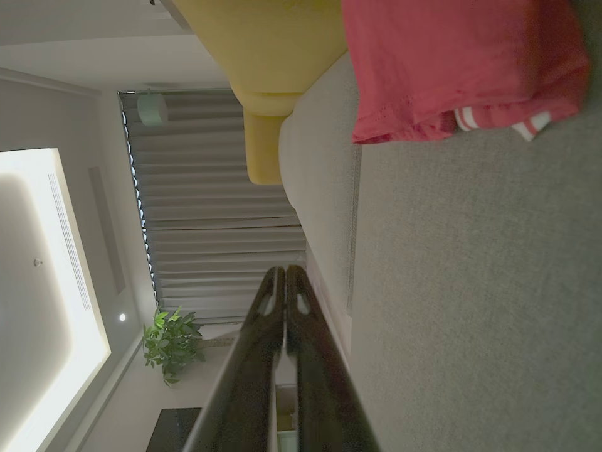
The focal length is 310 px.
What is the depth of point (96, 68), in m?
2.148
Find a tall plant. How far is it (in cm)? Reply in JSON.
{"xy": [172, 336], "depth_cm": 339.3}
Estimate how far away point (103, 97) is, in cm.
324.1
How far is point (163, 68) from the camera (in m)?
2.266
